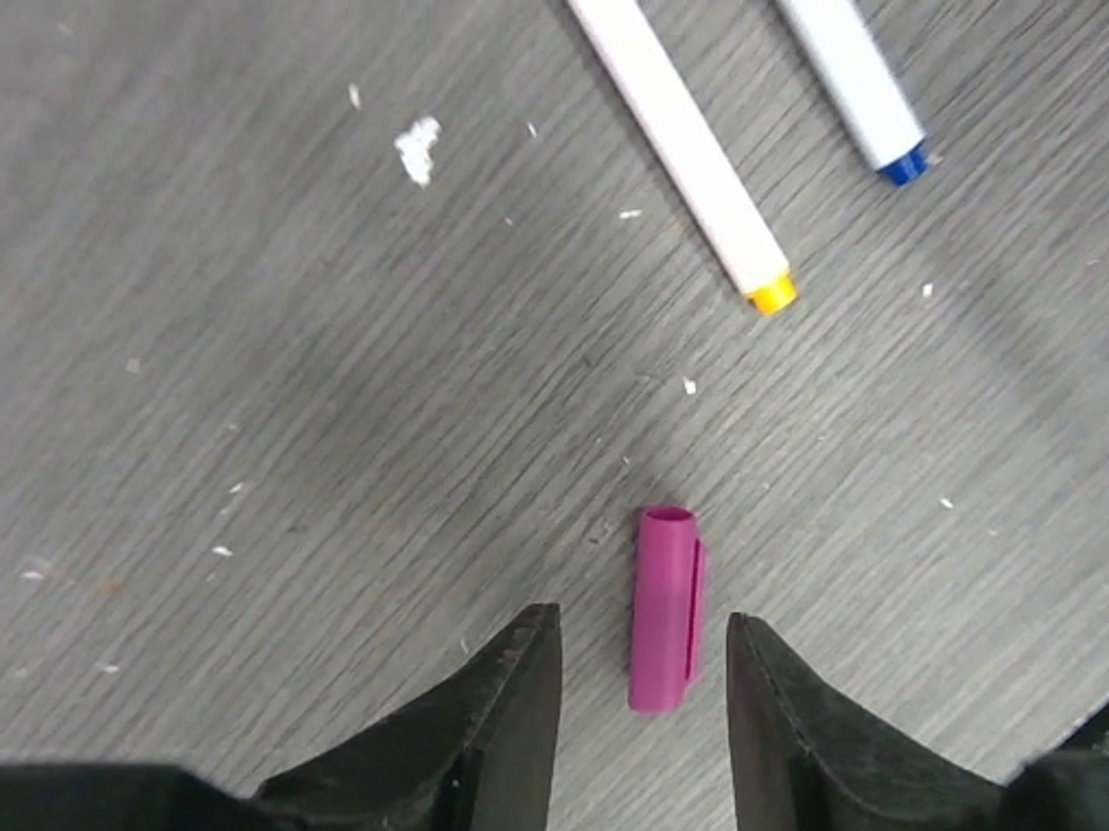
For a two-finger grasp, how wide is the short magenta pen cap near (668,595)? Report lengths in cm.
Answer: 1.4 cm
how far away is the white pen near (692,143) from the camera in this shot
Report lengths in cm.
Answer: 14.4 cm
How far is the white pen near (692,143) away from the short magenta pen cap near (668,595)? Report lengths in cm.
Answer: 8.3 cm
